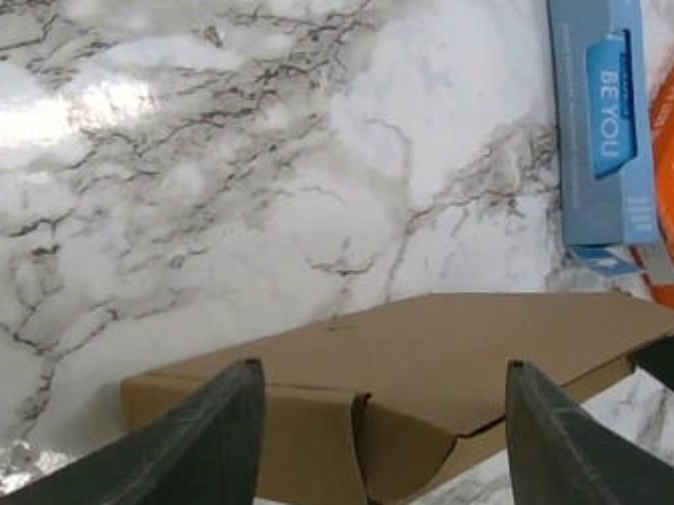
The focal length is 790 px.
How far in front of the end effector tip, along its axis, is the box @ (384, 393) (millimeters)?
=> The remaining forward travel before the fingers are even with the box @ (384, 393) is 9 mm.
